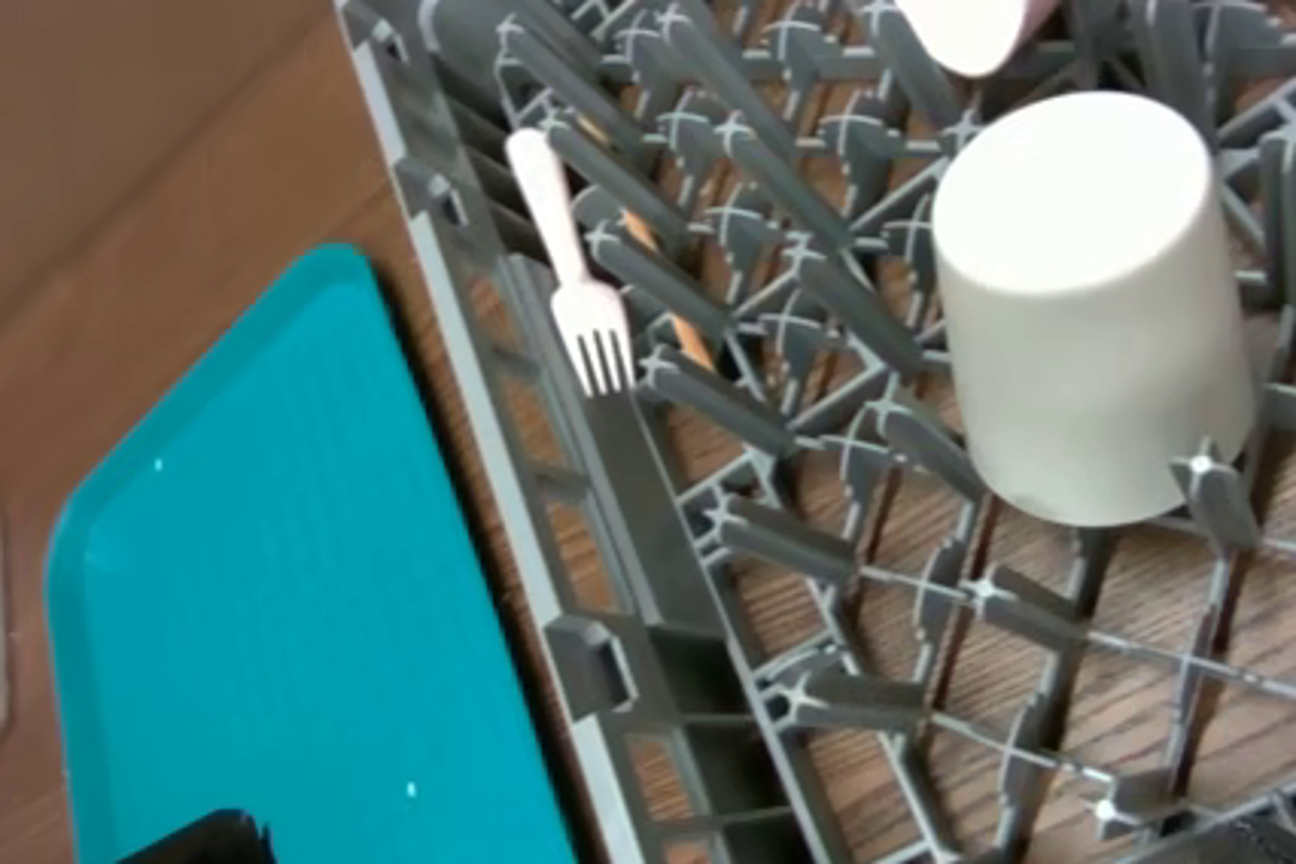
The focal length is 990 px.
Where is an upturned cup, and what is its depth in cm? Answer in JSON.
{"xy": [1081, 311], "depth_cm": 20.1}
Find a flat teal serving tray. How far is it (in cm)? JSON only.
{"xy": [290, 664], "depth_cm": 47.5}
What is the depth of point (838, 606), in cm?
32.6
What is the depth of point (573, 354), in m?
0.355
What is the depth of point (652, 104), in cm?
41.6
